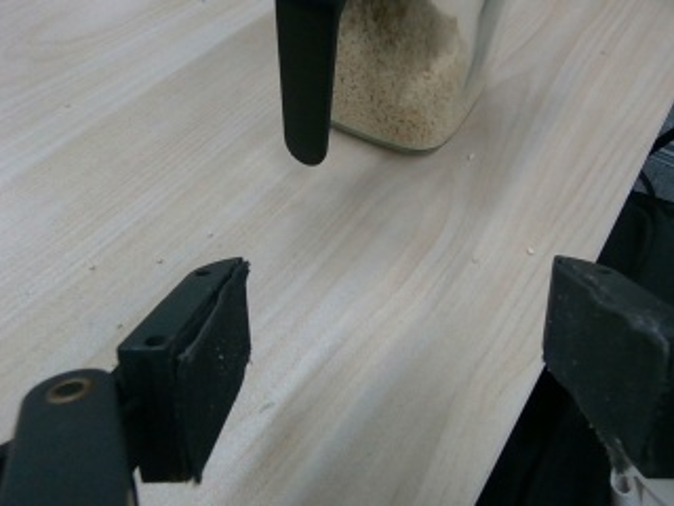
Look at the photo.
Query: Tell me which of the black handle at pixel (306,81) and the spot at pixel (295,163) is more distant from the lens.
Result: The spot at pixel (295,163).
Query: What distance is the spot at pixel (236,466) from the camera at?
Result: Approx. 4.8in.
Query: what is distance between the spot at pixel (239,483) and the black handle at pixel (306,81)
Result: Approx. 4.3in.
